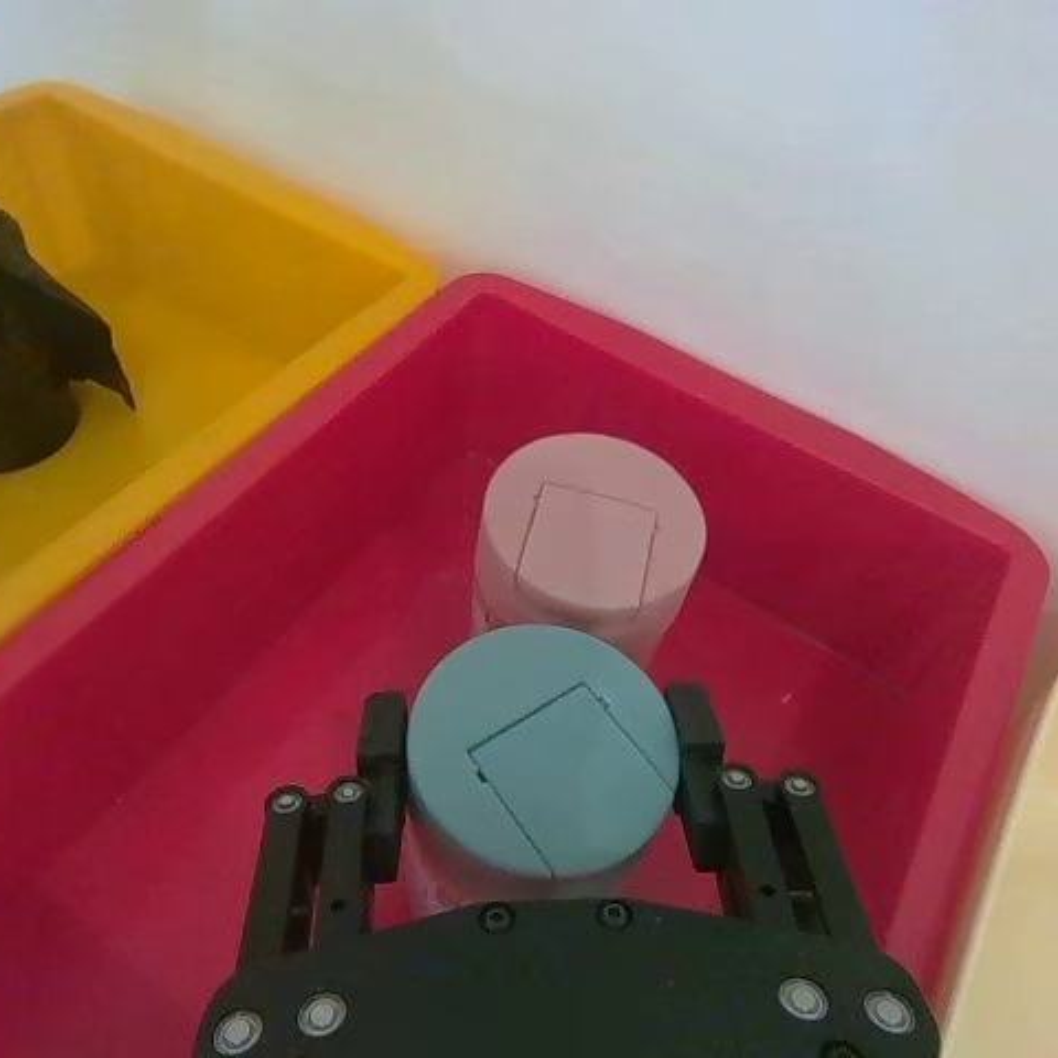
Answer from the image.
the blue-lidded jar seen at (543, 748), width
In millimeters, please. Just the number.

51

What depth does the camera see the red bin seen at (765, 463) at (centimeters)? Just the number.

23.7

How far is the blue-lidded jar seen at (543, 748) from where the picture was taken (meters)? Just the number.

0.162

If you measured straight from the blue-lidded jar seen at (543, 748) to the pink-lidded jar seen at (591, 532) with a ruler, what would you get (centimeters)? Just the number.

4.8

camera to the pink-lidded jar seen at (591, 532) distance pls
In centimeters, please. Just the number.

18.6

